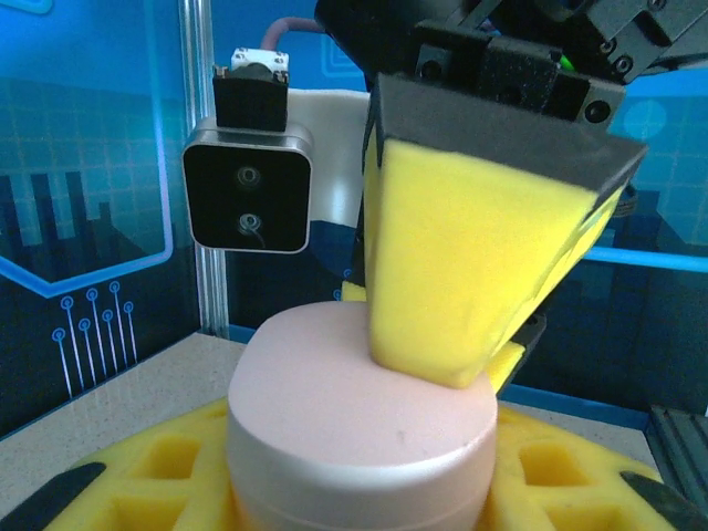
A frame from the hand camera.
**Question:** The case at x=354, y=409 from the point at x=540, y=193, distance in centimeters?
**Answer:** 4.1cm

**Question:** Please identify which of the point at x=541, y=357 and the case at x=354, y=409 is nearest the camera.
**Answer:** the case at x=354, y=409

**Question:** Estimate depth: the point at x=389, y=214. Answer in centimeters.
**Answer:** 6.7cm

**Question:** the depth at the point at x=167, y=79 in centimeters?
**Answer:** 67.4cm

**Question:** What depth does the camera see the point at x=540, y=193 at in centimeters?
**Answer:** 6.3cm

**Question:** Compute the depth of the point at x=569, y=222 in camera coordinates. Answer in centimeters.
**Answer:** 6.2cm

**Question:** the point at x=116, y=311 or the point at x=435, y=64 nearer to camera
**Answer:** the point at x=435, y=64

